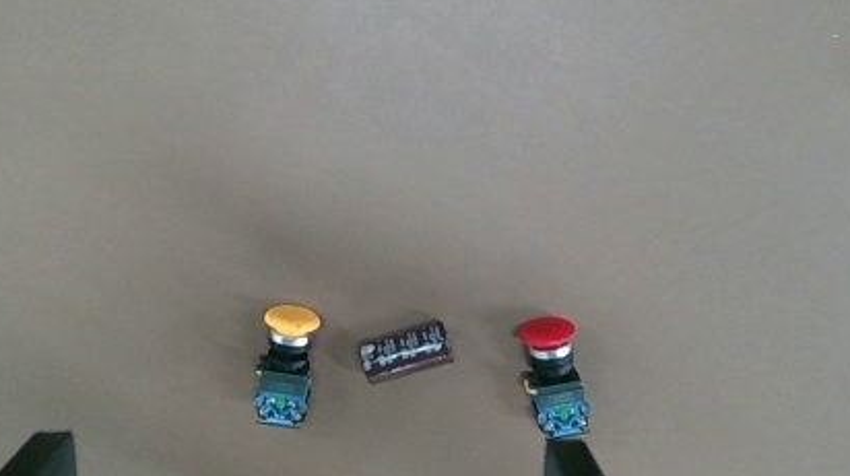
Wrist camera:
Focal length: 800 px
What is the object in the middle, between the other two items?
It is a dark cylinder with pale printing on it, which looks like an electrolytic capacitor.
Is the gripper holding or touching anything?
The gripper isn't holding anything, though its right finger is at or very near the bottom of the object on the right.
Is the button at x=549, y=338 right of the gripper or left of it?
right
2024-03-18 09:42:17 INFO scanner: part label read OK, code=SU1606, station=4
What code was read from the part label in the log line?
SU1606
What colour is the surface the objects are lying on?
The surface is a greyish brown.
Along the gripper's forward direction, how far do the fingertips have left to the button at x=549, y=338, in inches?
14.9 in
